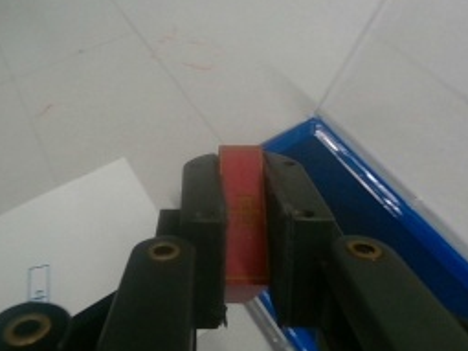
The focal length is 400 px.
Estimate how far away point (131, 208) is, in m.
0.207
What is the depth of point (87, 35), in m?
0.289
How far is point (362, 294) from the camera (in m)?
0.059
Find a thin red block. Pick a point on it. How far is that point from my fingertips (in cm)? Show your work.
Where the fingertips would meet: at (234, 188), depth ≈ 11.2 cm
Thin red block: at (241, 221), depth ≈ 9.2 cm
Forward = object depth − fingertip depth = 9.2 − 11.2 = -2.0 cm
Right of the fingertips ≈ 0.0 cm
Down from the fingertips ≈ 0.7 cm
Total distance = √(forward² + right² + down²) = √((-2.0)² + 0.0² + 0.7²) = 2.1 cm
